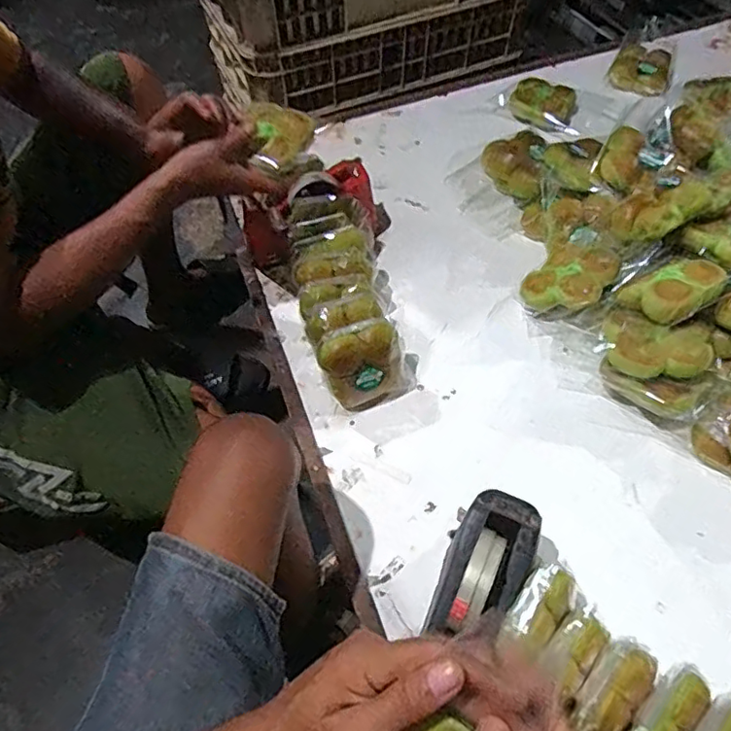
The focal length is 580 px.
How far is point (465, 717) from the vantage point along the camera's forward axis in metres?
0.31

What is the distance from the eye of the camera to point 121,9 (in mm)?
1824

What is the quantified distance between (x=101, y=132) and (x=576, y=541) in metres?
1.02

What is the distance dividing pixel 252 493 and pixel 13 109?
0.68 metres

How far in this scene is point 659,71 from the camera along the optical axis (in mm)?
1057

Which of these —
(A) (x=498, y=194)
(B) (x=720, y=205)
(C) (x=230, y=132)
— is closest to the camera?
(C) (x=230, y=132)

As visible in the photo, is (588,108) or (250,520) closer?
(250,520)

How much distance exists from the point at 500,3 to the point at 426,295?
64.9 centimetres

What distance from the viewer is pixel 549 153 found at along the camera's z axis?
85.5 cm

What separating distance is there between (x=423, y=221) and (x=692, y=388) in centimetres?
46.5

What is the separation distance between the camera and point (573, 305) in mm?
747

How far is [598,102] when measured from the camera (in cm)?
102.4

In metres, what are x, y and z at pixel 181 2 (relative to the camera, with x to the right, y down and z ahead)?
(-0.594, -1.170, 1.867)

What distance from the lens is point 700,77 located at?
1047 mm

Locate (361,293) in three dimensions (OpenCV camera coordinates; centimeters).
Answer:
(-0.6, -9.1, 72.9)

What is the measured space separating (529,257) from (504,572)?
482 millimetres

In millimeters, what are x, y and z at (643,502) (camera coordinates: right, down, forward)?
(312, 153, 650)

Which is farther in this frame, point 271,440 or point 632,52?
point 632,52

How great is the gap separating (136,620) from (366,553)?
10.56 inches

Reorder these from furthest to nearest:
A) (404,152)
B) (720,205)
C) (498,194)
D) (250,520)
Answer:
(404,152) > (498,194) > (720,205) > (250,520)

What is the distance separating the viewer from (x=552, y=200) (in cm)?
83.9

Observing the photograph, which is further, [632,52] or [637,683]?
[632,52]

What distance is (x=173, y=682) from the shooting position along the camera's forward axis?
406mm
